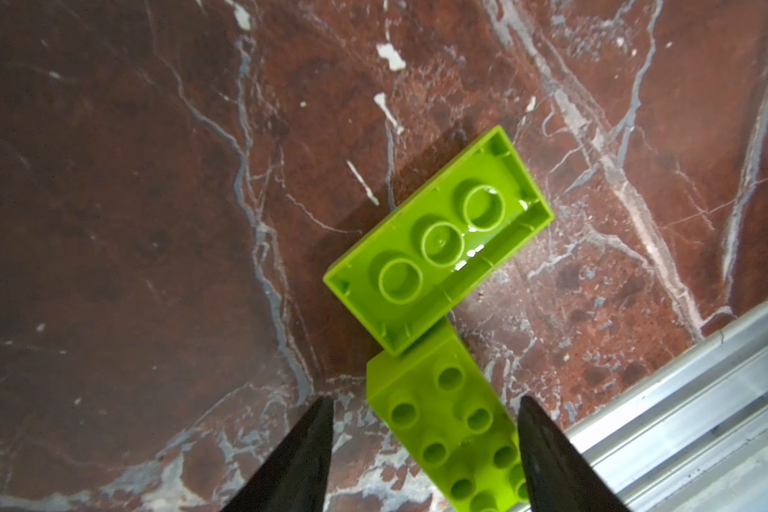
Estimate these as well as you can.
To end up at the aluminium rail at (696, 395), should the studs-up green brick at (445, 423) be nudged left or right?
Options: right | left
right
Thinking about the studs-up green brick at (445, 423), would the aluminium rail at (696, 395) need to go farther away from the camera or closer to the camera to end up in the same spot?
Options: farther | closer
closer
Which way across the photo must the aluminium rail at (696, 395) be dragged so that it reaches the upside-down green brick at (440, 239)? Answer right or left.
Options: left | right
left
